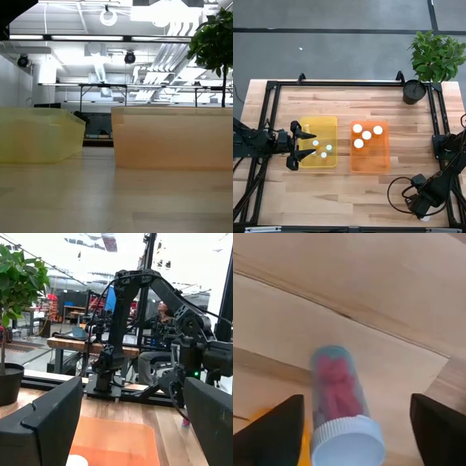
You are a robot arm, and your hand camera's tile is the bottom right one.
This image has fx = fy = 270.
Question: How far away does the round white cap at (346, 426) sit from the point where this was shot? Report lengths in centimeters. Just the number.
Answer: 9.8

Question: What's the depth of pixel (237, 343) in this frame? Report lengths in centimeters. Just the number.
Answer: 13.2

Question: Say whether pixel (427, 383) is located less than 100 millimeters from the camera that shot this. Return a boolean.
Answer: False

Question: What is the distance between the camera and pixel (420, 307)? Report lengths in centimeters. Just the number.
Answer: 13.7

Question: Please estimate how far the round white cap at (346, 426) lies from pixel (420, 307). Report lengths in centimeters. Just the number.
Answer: 7.3

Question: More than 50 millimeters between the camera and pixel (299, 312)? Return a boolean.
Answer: True

